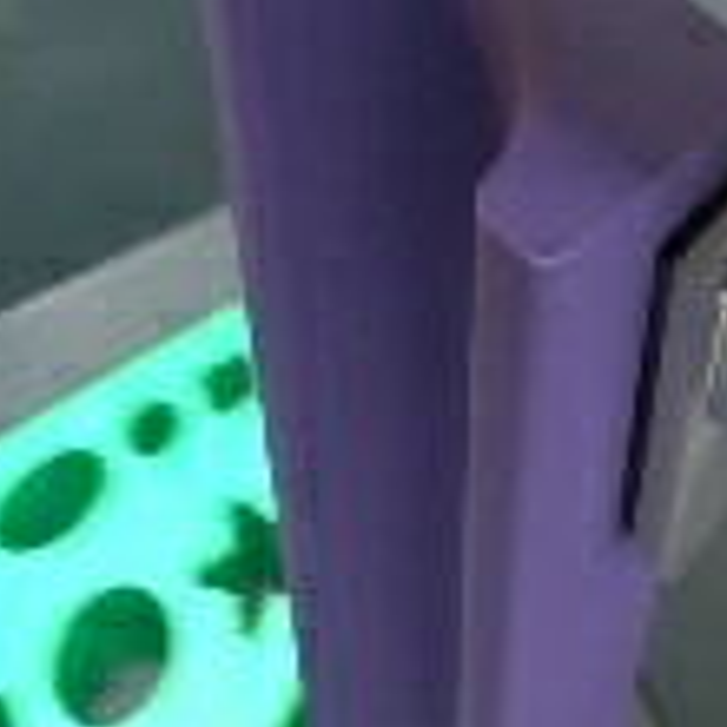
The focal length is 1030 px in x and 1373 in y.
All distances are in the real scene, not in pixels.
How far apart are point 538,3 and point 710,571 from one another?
0.349 meters

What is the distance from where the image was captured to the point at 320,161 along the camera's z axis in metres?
0.147

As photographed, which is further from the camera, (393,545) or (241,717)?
(241,717)

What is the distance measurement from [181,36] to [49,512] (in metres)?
0.211

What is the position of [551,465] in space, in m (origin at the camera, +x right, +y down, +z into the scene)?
(0.022, 0.009, 0.117)

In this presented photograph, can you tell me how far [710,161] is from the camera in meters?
0.110

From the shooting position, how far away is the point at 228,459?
48.2cm

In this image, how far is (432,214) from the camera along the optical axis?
15.1 cm

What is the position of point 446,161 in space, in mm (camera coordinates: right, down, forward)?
(12, -20, 144)

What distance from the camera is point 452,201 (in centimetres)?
14.8

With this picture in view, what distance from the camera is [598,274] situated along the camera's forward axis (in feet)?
0.347

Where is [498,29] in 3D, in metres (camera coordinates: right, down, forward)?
(0.016, -0.029, 0.124)

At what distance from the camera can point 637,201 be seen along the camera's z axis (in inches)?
4.14

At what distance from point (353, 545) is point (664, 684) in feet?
0.976

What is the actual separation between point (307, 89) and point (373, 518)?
0.067 m

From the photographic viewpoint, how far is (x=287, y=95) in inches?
5.56

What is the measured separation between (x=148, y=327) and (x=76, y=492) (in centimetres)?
10.8

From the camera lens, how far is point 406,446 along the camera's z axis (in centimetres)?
17.7

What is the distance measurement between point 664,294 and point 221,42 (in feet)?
0.203
